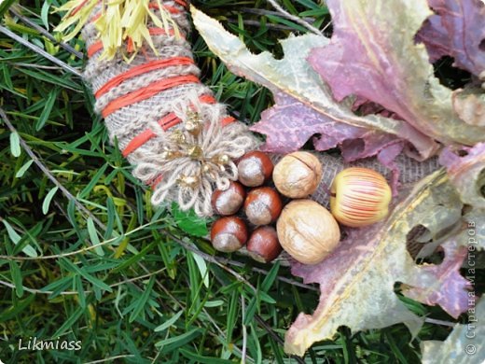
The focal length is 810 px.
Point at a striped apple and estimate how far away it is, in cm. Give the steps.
Position in the image: (359, 197)
Edges: (330, 207), (389, 187)
Size in pixels = √((389 − 330)² + (207 − 187)²) = 62 px
True size ≈ 3.4 cm
Distance = focal length × true size ÷ size in pixels = 810 × 3.4 ÷ 62 = 44.4 cm
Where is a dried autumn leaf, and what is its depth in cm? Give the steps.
Position in the image: (305, 98)
Edges: (193, 20), (428, 156)
Size in pixels = √((428 − 193)² + (156 − 20)²) = 272 px
True size ≈ 15.5 cm
Distance = focal length × true size ÷ size in pixels = 810 × 15.5 ÷ 272 = 46.2 cm
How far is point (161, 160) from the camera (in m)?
0.46
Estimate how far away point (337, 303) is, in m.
0.45
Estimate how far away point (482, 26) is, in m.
0.46
